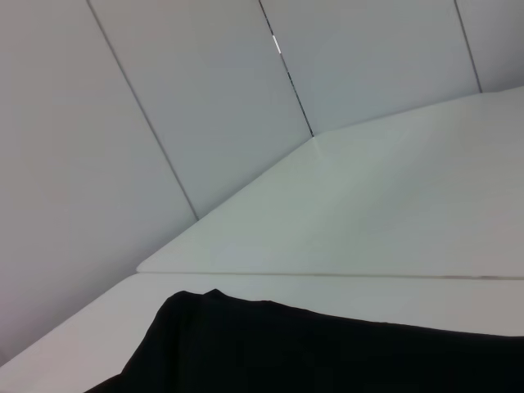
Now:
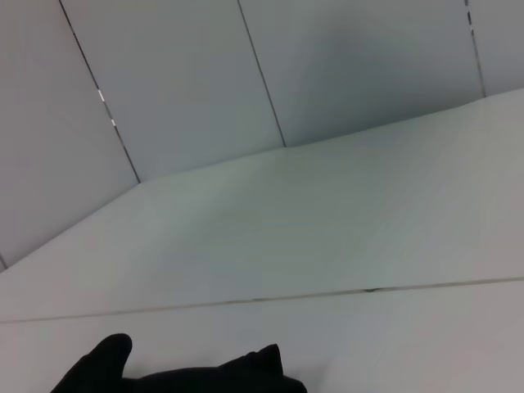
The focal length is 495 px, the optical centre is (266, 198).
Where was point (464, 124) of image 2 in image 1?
out of view
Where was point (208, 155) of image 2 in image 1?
[386, 104]
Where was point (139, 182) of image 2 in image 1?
[312, 135]
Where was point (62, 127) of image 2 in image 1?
[242, 79]
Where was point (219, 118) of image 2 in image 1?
[402, 63]
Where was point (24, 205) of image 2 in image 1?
[210, 156]
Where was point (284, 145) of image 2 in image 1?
[480, 91]
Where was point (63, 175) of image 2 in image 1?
[243, 128]
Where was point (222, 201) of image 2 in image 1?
[410, 157]
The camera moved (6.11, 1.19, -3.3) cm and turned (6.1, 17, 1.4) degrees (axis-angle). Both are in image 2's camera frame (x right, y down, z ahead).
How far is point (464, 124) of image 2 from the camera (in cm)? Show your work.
Same point in image 1: out of view, so can't triangulate
Estimated depth ~ 76.8 cm
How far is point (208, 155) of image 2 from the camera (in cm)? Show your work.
Same point in image 1: (386, 104)
Lens distortion: small
With the camera's turn undone = (386, 104) rotated by (-6.1, -17, -1.4) degrees = (234, 159)
Shift in x = 234 - 208 = 26 px
Pixels from centre = 234 - 266 = -32 px
Depth = (focal length * move right - pixels from centre * move ahead) / shift = (495 * 6.11 - (-32) * (-3.3)) / 26 = (3024.45 - 105.6) / 26 = 2918.85 / 26 = 112.3 cm
